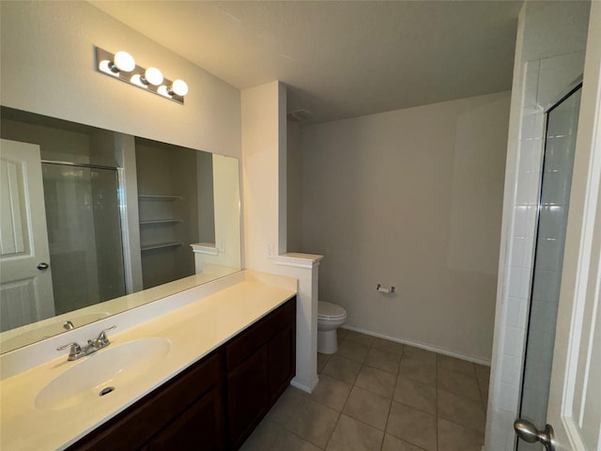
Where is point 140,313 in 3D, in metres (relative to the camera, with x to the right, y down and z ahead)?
(-0.92, 0.50, 1.38)

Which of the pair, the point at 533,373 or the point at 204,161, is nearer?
the point at 533,373

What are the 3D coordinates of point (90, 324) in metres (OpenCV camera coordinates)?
(-1.03, 0.49, 1.18)

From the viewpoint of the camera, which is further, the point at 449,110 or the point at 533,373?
the point at 449,110

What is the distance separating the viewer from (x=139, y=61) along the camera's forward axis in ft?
4.42

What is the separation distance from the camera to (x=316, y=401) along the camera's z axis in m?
1.82

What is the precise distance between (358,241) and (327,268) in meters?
0.52

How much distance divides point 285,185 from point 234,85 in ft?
2.89

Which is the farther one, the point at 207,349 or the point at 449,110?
the point at 449,110

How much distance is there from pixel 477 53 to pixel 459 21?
0.38 metres

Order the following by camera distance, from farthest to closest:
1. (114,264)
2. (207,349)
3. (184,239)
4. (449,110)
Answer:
1. (449,110)
2. (184,239)
3. (114,264)
4. (207,349)

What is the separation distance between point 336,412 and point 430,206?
192 centimetres

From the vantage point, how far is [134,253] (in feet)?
4.75

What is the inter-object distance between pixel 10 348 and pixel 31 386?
0.20 meters

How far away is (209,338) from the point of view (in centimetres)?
123

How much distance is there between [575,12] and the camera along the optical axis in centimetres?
107

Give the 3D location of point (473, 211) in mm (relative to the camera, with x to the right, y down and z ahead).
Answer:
(1551, -122, 2145)

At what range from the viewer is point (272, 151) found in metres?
1.90

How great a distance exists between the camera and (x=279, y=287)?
6.45 ft

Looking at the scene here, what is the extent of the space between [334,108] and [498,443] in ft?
8.70

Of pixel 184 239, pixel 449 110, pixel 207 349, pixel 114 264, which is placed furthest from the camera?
pixel 449 110

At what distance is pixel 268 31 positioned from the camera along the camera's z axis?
1.32 metres

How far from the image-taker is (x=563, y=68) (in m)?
1.10
